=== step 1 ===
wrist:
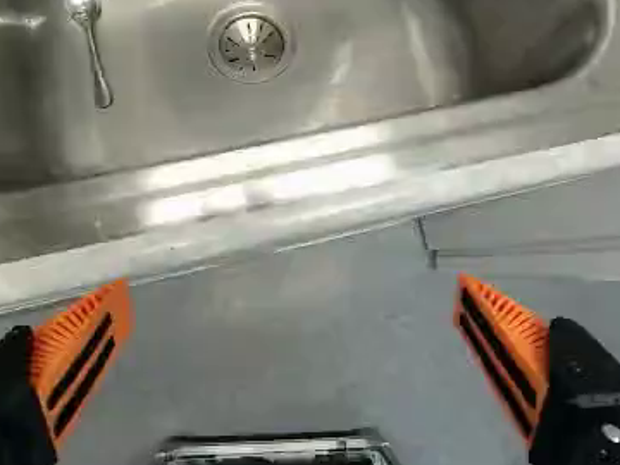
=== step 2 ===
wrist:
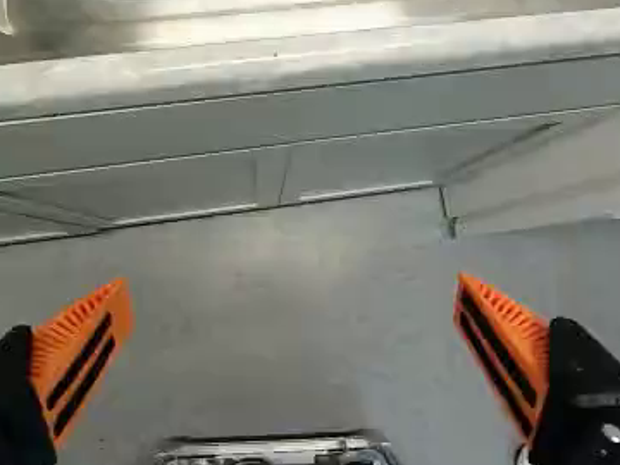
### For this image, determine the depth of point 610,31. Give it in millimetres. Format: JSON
{"value_mm": 332}

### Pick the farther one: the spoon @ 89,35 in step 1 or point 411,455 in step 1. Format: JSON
{"value": "point 411,455 in step 1"}

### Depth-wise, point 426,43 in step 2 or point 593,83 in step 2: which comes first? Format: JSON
{"value": "point 426,43 in step 2"}

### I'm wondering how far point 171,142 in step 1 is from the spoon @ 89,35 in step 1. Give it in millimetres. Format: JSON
{"value_mm": 174}

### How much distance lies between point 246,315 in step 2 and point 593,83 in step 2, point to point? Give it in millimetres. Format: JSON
{"value_mm": 932}

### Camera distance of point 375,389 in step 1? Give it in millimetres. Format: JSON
{"value_mm": 1168}

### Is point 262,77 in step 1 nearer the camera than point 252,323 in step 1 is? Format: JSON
{"value": true}

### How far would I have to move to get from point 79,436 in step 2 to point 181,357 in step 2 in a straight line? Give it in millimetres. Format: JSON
{"value_mm": 312}

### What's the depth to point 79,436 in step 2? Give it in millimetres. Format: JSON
{"value_mm": 1073}

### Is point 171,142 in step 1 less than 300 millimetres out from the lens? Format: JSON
{"value": false}

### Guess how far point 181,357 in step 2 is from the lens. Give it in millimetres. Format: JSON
{"value_mm": 1117}

